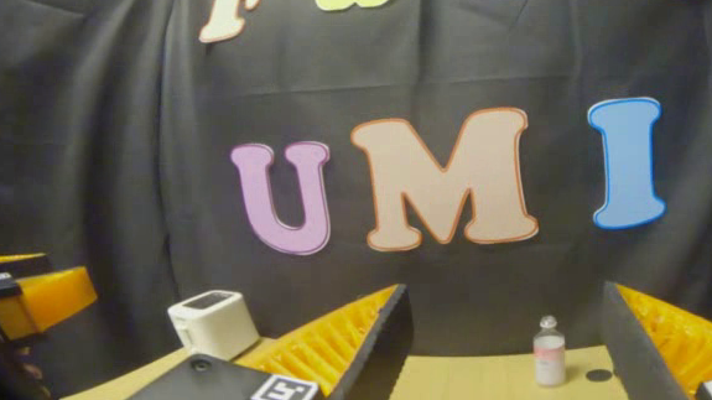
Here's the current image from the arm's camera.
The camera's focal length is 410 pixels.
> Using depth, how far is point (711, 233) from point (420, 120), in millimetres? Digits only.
718
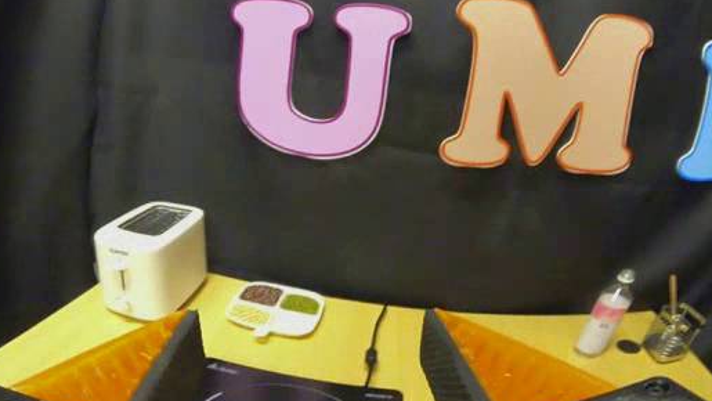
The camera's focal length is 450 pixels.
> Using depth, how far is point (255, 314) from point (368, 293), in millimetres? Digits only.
214
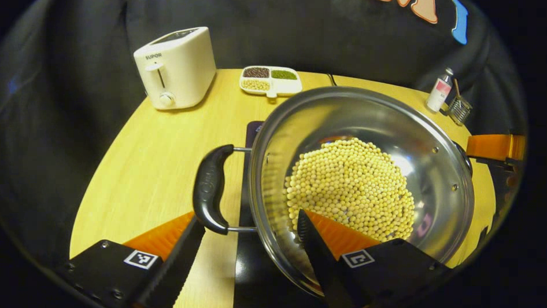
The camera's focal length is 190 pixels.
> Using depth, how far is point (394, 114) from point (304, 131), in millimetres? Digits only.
124
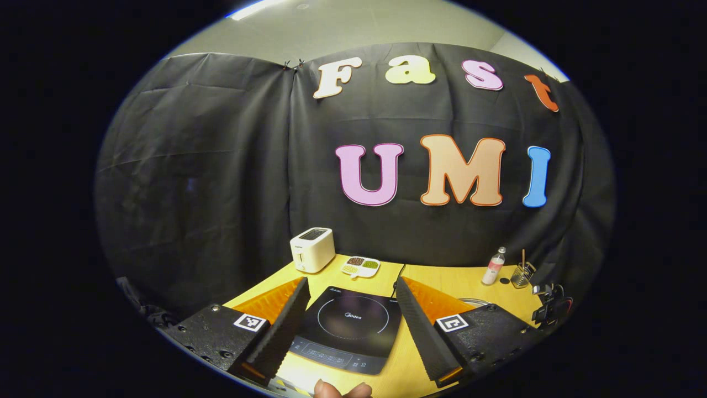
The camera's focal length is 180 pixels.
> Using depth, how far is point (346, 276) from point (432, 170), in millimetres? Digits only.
561
